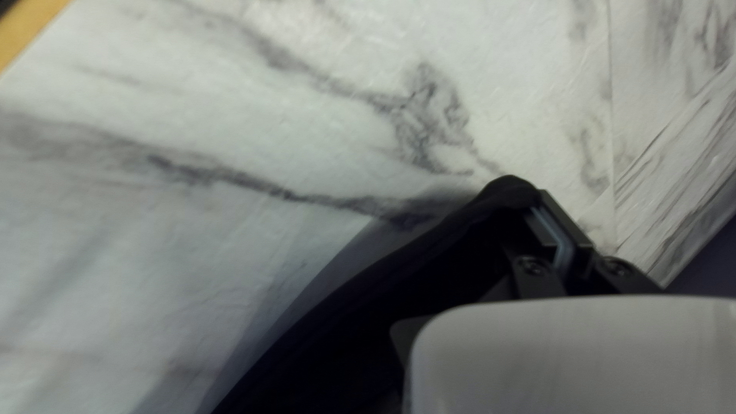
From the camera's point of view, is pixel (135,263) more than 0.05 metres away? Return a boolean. True
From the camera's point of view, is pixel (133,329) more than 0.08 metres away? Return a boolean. True
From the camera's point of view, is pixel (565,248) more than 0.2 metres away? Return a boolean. False
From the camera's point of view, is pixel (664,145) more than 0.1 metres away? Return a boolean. True
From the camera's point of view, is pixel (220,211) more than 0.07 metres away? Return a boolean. True
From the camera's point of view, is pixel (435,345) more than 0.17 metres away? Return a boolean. False
